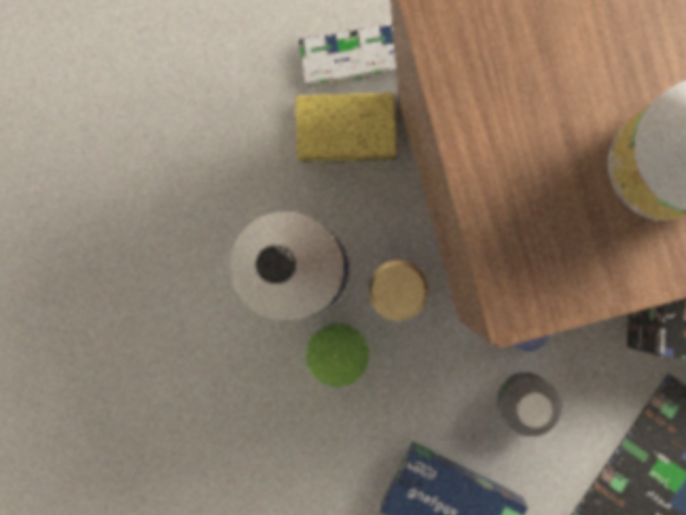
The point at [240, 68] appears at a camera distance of 1.44 meters.
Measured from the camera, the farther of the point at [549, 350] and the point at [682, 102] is the point at [549, 350].
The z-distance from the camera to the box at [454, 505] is 1.34 meters.
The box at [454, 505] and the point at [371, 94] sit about 0.39 meters from each other.
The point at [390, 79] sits 1.43 meters from the camera.
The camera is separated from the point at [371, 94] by 1.39 meters.
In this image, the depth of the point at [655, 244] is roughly 0.80 meters.
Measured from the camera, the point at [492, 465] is 1.42 meters away.
